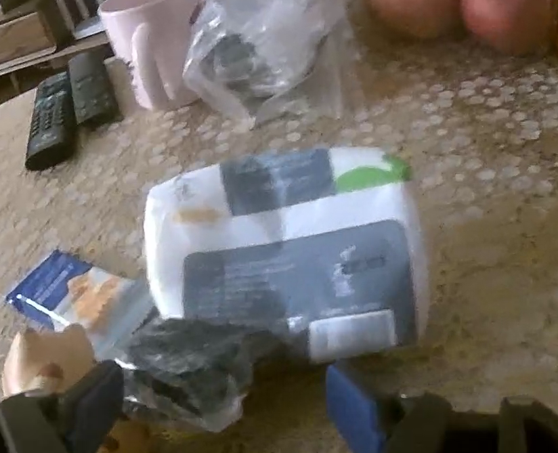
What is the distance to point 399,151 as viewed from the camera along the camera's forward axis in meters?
0.308

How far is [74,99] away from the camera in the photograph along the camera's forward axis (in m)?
0.432

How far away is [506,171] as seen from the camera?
279 millimetres

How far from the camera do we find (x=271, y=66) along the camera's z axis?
33.7cm

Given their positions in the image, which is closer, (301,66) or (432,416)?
(432,416)

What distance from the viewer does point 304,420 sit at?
195mm

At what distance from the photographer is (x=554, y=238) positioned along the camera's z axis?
23.7 cm

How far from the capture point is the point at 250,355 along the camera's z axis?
0.168 metres

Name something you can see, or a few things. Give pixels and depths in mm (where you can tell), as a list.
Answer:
- clear plastic bag (266,48)
- white-and-grey tissue pack (293,265): 199 mm
- crumpled dark wrapper (185,366): 155 mm
- pink mug (151,34): 340 mm

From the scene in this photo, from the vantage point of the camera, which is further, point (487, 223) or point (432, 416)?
point (487, 223)

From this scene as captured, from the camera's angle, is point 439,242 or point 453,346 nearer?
point 453,346

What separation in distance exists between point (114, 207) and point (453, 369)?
0.231 metres

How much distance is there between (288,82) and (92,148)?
0.164m

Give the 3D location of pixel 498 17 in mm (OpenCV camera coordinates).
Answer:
(174, -163, 344)

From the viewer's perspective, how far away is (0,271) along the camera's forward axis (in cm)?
29.6

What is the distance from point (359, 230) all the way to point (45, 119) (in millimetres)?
335

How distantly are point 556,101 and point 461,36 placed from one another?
0.111 meters

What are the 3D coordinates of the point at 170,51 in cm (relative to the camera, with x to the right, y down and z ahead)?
(-7.8, -13.0, 35.1)
